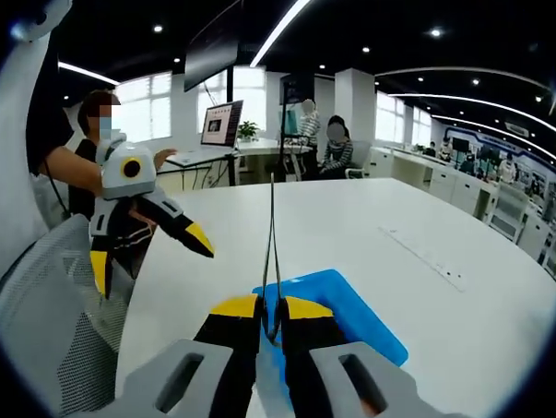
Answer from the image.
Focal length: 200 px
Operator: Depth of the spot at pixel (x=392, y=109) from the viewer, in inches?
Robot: 177.0 in
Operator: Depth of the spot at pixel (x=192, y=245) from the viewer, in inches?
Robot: 8.6 in
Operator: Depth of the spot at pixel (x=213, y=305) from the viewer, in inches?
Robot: 9.7 in
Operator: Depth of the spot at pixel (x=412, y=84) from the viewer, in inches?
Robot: 130.1 in
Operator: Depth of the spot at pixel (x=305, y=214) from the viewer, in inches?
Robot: 21.5 in
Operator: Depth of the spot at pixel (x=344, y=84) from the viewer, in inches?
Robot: 141.3 in
